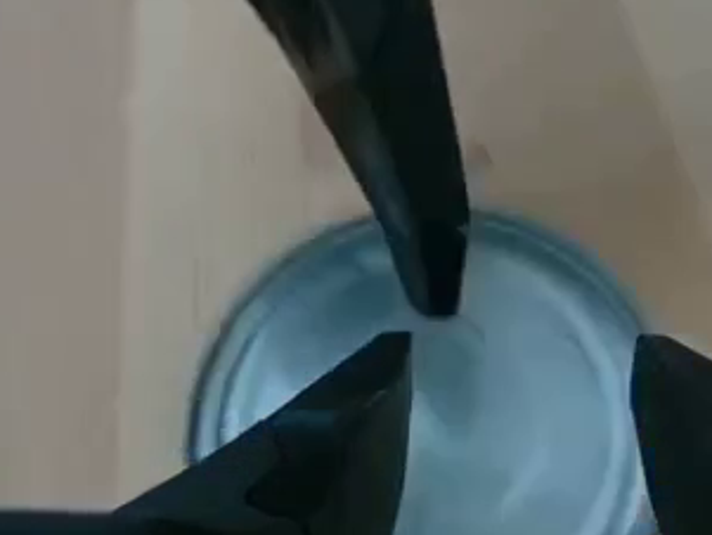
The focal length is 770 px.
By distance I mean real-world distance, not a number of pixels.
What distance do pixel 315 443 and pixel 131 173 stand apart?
139 mm

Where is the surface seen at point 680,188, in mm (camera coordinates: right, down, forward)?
(76, -18, 171)

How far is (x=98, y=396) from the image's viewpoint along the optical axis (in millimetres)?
172

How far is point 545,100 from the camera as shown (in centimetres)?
18.7

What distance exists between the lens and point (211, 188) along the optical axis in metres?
0.191

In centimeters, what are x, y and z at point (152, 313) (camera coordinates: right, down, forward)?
(-4.5, 1.0, 17.9)

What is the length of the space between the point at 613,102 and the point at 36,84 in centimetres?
15.2

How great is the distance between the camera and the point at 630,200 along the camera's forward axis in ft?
0.563

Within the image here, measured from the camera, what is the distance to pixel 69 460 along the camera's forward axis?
16.7 centimetres

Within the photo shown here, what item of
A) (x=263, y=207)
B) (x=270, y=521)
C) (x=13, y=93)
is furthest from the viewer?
(x=13, y=93)

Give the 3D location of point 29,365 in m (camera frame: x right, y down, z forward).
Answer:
(-0.070, 0.021, 0.178)

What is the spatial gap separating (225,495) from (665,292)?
0.409 feet

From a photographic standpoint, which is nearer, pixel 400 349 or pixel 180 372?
pixel 400 349

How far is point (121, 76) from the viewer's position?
211 millimetres

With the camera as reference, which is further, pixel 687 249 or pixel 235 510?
pixel 687 249

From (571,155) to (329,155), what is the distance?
59 millimetres

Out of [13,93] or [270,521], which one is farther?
[13,93]

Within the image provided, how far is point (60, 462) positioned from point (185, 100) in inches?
3.65

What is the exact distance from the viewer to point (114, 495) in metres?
0.162

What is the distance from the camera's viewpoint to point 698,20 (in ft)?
0.626

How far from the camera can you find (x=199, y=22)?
21.6 centimetres

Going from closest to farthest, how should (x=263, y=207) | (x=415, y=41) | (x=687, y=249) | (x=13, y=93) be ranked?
(x=415, y=41), (x=687, y=249), (x=263, y=207), (x=13, y=93)

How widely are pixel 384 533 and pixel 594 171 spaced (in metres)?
0.122
